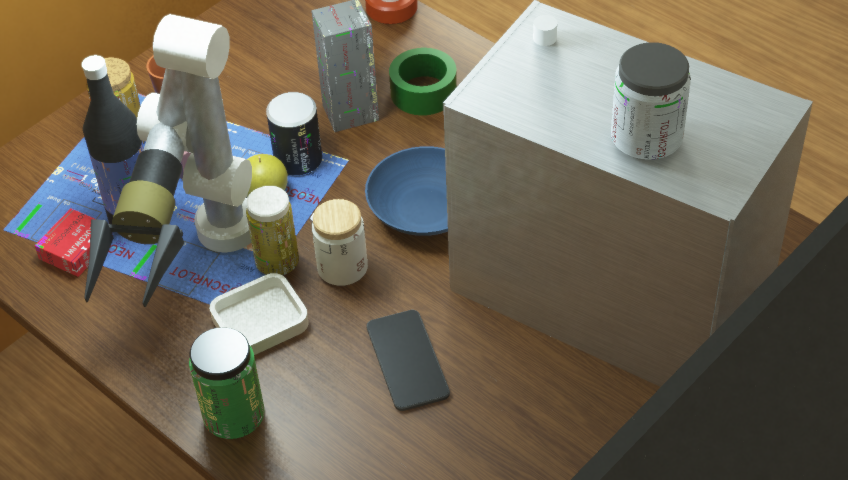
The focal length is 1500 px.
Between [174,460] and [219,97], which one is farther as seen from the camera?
[174,460]

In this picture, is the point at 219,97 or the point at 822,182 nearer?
the point at 219,97

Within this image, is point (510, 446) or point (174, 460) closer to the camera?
point (510, 446)

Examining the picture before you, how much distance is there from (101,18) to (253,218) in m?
0.761

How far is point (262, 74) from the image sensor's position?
7.937ft

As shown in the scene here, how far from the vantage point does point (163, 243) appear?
1921 millimetres

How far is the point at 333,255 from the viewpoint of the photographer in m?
2.061

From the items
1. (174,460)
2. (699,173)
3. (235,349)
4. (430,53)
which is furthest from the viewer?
(174,460)

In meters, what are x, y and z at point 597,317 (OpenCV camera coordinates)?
(0.226, 0.101, 1.954)

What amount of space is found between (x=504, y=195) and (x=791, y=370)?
0.432 m

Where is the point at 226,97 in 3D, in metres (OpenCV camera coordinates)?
(-0.315, -0.227, 2.386)

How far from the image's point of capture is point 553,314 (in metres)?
2.004

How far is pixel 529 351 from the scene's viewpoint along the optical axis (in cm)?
202.6

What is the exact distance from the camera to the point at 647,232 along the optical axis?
1.786 meters

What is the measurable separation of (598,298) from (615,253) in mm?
100

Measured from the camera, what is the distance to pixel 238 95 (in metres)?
2.388

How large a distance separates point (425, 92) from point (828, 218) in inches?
35.26

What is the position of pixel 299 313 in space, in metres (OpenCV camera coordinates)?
(-0.173, 0.102, 2.077)

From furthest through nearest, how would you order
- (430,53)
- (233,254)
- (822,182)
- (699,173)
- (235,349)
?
1. (822,182)
2. (430,53)
3. (233,254)
4. (235,349)
5. (699,173)

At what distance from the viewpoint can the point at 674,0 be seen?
3.492 metres

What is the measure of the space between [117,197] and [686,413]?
3.294ft

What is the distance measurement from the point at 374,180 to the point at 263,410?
420 mm

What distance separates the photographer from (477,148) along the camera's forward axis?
73.16 inches
